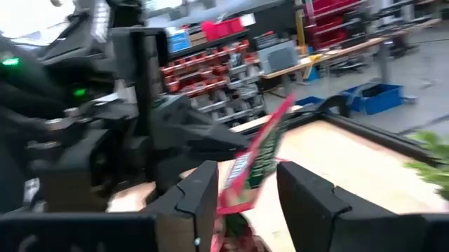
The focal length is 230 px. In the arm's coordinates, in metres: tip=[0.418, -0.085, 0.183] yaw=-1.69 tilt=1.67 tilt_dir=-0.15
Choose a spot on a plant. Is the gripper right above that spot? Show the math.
Plant: pixel (433, 175)
Going straight down, the gripper lands: below the picture
Offset right in the picture ≈ 0.142 m
Offset up in the picture ≈ 0.070 m
Picture right, in the arm's axes = (cos(yaw), sin(yaw)) = (cos(-1.69), sin(-1.69)) = (-0.119, -0.993)
Picture up, in the arm's axes = (-sin(yaw), cos(yaw)) = (0.993, -0.119)
Move = offset right × picture right + offset up × picture up = 0.142 × (-0.119, -0.993) + 0.070 × (0.993, -0.119) = (0.053, -0.149) m
New position = tip + move = (0.418, -0.085) + (0.053, -0.149) = (0.471, -0.234) m
Distance to move = √(0.053² + (-0.149)²) = 0.158 m
Lined up (within 0.02 m)? 0.158 ≥ 0.02, so no
